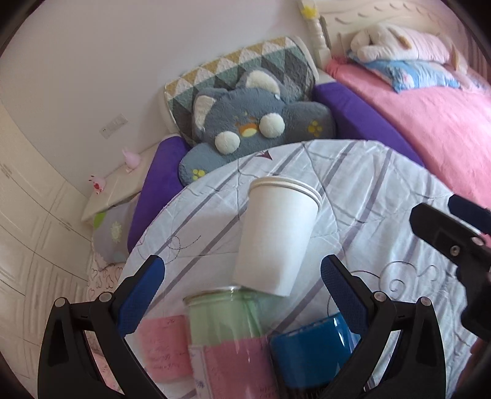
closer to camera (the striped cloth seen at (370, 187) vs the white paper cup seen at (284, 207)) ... The white paper cup.
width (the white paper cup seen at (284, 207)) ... 0.06m.
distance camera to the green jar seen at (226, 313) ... 0.12m.
